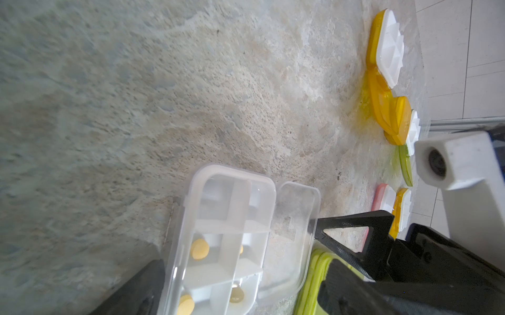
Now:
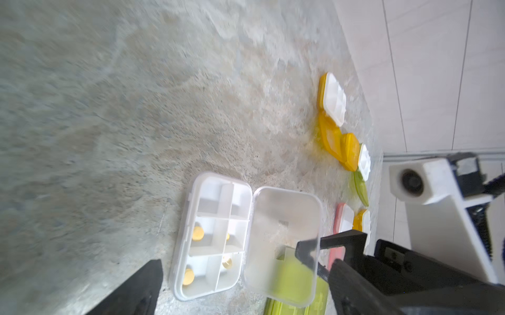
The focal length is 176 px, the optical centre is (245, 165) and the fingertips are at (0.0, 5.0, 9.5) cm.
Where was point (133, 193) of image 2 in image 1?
[124, 194]
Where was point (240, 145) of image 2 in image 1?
[269, 117]
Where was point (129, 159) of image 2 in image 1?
[112, 147]
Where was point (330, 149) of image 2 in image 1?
[381, 118]
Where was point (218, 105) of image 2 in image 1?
[240, 59]
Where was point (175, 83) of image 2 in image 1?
[173, 22]
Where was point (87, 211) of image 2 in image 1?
[56, 227]
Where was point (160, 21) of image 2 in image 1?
out of view
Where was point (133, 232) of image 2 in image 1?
[129, 246]
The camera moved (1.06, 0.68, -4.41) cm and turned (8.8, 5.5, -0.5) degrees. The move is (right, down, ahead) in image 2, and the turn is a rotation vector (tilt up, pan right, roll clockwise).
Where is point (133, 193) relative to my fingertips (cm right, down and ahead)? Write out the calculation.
In image 1: (124, 194)
Lens distortion: small
Without the rotation = (124, 194) rotated by (-8.8, -5.5, 0.5) degrees = (91, 225)
Parallax in x = 91 − 133 = -42 px
Pixels from centre = 91 − 245 = -154 px
Depth = (focal length × move right − pixels from centre × move ahead) ÷ parallax = (176 × 1.06 − (-154) × (-4.41)) ÷ (-42) = (186.56 − 679.14) ÷ (-42) = -492.58 ÷ (-42) = 11.7 cm
Right of the camera ≈ -7.4 cm
Down from the camera ≈ 1.7 cm
Offset = (right, down, depth) − fingertips = (-7.4, 1.7, 11.7) − (0.0, 5.0, 9.5) = (-7.4, -3.3, 2.2) cm
Is that point where the fingertips would close? no
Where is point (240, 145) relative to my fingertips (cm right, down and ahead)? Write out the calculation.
In image 1: (269, 117)
Lens distortion: small
Without the rotation = (269, 117) rotated by (-8.8, -5.5, 0.5) degrees = (252, 146)
Parallax in x = 252 − 240 = 12 px
Pixels from centre = 252 − 245 = 7 px
Depth = (focal length × move right − pixels from centre × move ahead) ÷ parallax = (176 × 1.06 − 7 × (-4.41)) ÷ 12 = (186.56 − (-30.87)) ÷ 12 = 217.43 ÷ 12 = 18.1 cm
Right of the camera = (x − centre x) × depth ÷ focal length = (240 − 245) × 18.1 ÷ 176 = -0.5 cm
Down from the camera = (y − centre y) × depth ÷ focal length = (145 − 165) × 18.1 ÷ 176 = -2.1 cm
Offset = (right, down, depth) − fingertips = (-0.5, -2.1, 18.1) − (0.0, 5.0, 9.5) = (-0.5, -7.1, 8.6) cm
Is that point where the fingertips would close? no
